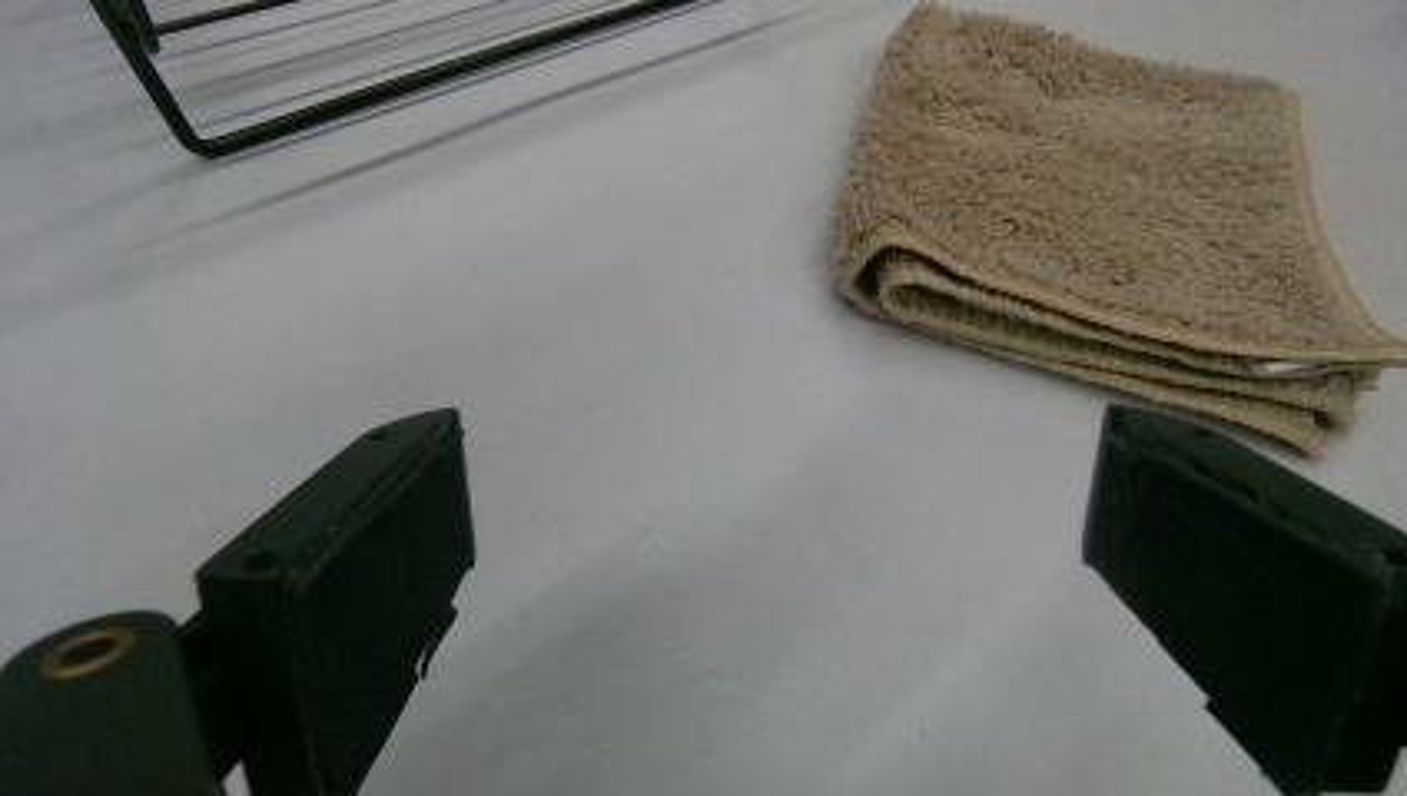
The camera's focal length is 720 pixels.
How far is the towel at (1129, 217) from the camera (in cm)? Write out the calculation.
True size ≈ 12.6 cm
Opposite edges: (854, 132), (1349, 286)
Size in pixels = √((1349 − 854)² + (286 − 132)²) = 518 px
Distance = focal length × true size ÷ size in pixels = 720 × 12.6 ÷ 518 = 17.5 cm
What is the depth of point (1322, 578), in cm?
6.3
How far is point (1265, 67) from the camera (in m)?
0.271
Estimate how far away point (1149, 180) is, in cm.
19.7
